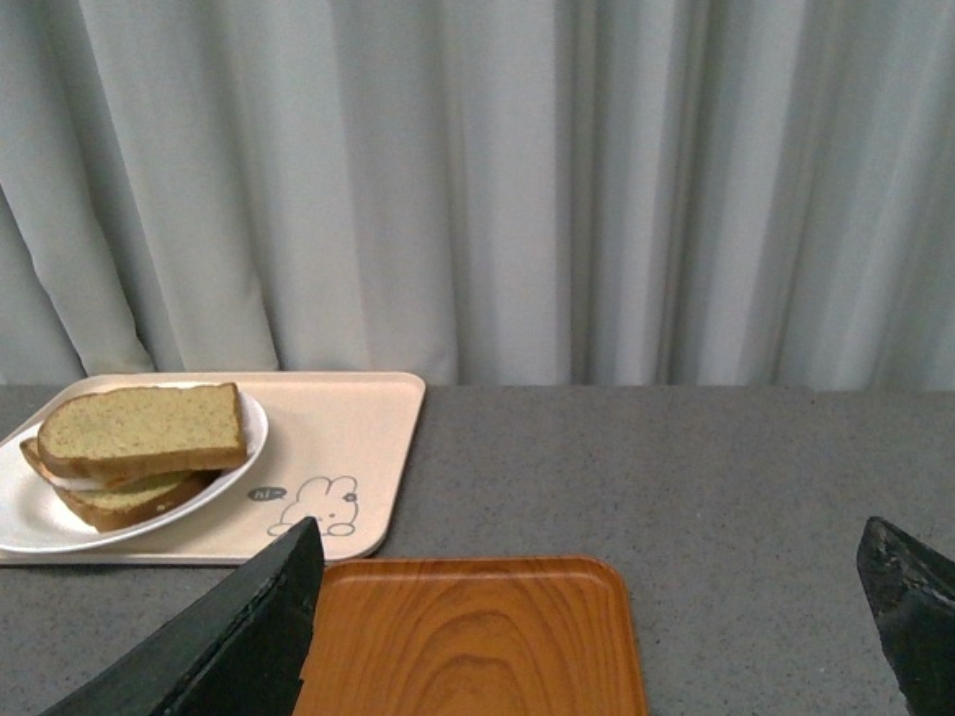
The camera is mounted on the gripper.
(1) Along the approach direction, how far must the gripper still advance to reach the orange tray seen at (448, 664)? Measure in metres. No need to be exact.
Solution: 0.19
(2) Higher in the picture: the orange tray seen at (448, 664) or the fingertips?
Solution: the fingertips
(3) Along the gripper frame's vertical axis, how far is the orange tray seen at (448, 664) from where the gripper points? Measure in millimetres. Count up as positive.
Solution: -282
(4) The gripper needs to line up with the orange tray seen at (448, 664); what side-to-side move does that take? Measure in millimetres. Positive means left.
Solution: +55
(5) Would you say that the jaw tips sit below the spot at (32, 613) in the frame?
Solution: no
